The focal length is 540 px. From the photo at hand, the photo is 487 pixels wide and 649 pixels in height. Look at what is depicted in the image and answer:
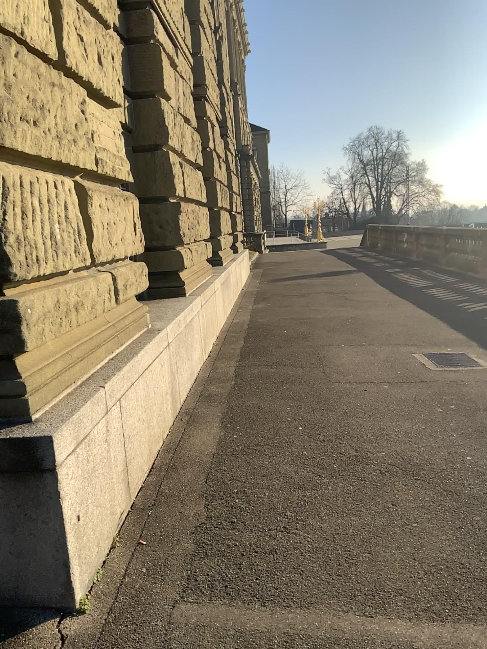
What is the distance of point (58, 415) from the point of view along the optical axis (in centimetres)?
223

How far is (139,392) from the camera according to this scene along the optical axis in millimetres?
3100

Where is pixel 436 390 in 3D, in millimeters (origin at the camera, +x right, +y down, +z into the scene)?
(1624, 612, 4527)

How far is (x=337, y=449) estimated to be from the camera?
11.5ft

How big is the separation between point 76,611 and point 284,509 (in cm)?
112

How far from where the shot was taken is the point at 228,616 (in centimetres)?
204

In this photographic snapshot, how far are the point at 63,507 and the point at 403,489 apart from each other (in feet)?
5.90

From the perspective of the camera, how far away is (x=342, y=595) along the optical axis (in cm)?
214

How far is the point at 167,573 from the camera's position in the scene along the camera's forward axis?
2312 mm

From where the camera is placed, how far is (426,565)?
90.7 inches

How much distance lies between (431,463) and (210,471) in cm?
132

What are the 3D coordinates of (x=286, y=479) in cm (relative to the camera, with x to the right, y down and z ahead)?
(26, 93, 312)

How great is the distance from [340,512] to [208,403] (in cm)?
198

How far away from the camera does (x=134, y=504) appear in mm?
2924

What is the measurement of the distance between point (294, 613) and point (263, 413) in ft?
7.19

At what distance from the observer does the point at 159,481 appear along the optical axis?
3135mm

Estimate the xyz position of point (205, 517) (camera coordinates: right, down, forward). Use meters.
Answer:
(-0.19, 1.02, 2.75)
